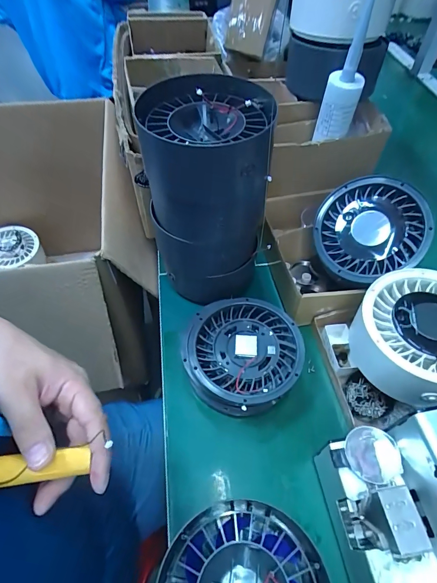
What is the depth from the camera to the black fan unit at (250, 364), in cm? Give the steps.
Opposite edges: (181, 356), (304, 356)
Actual size across the line of sight ≈ 15.7 cm
Size in the image = 304 - 181 = 123 px
Focal length ≈ 340 px
Depth = focal length * actual size / size in the image = 340 * 15.7 / 123 = 43.4 cm
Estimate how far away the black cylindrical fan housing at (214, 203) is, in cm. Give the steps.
Opposite edges: (205, 74), (205, 304)
Actual size across the line of sight ≈ 29.7 cm
Size in the image = 304 - 74 = 230 px
Depth = focal length * actual size / size in the image = 340 * 29.7 / 230 = 43.9 cm
